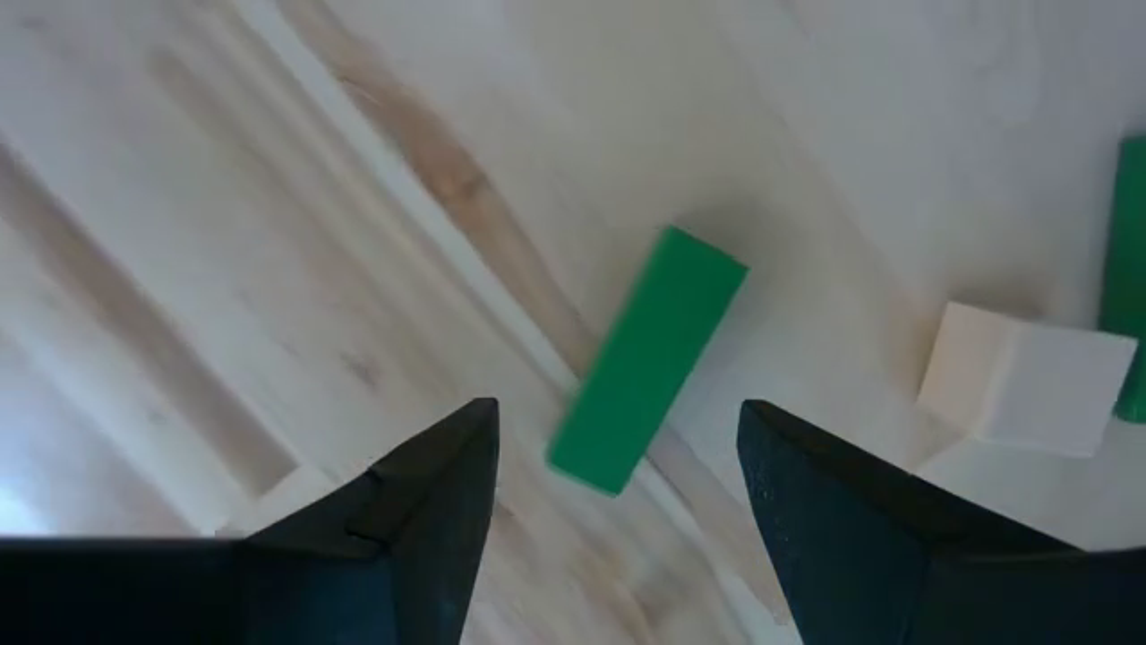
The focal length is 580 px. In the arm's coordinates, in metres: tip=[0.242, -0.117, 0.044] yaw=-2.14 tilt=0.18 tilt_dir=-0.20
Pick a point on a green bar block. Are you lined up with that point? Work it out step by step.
Green bar block: pixel (647, 357)
Spot straight below the gripper: (626, 367)
Error right in the image ≈ 0.006 m
Error up in the image ≈ 0.002 m
Image right, in the arm's axes = (cos(yaw), sin(yaw)) = (cos(-2.14), sin(-2.14)) = (-0.539, -0.842)
Image up, in the arm's axes = (-sin(yaw), cos(yaw)) = (0.842, -0.539)
Move = error right × image right + error up × image up = 0.006 × (-0.539, -0.842) + 0.002 × (0.842, -0.539) = (-0.002, -0.006) m
Goal = tip + move = (0.242, -0.117) + (-0.002, -0.006) = (0.240, -0.123) m
Length of the move = √((-0.002)² + (-0.006)²) = 0.006 m
Lined up (within 0.02 m)? 0.006 < 0.02, so yes
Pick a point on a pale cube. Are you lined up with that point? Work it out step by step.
Pale cube: pixel (1012, 377)
Spot straight below the gripper: (626, 367)
Error right in the image ≈ 0.096 m
Error up in the image ≈ 0.000 m
Image right, in the arm's axes = (cos(yaw), sin(yaw)) = (cos(-2.14), sin(-2.14)) = (-0.539, -0.842)
Image up, in the arm's axes = (-sin(yaw), cos(yaw)) = (0.842, -0.539)
Move = error right × image right + error up × image up = 0.096 × (-0.539, -0.842) + 0.000 × (0.842, -0.539) = (-0.052, -0.081) m
Goal = tip + move = (0.242, -0.117) + (-0.052, -0.081) = (0.190, -0.198) m
Length of the move = √((-0.052)² + (-0.081)²) = 0.096 m
Lined up (within 0.02 m)? 0.096 ≥ 0.02, so no
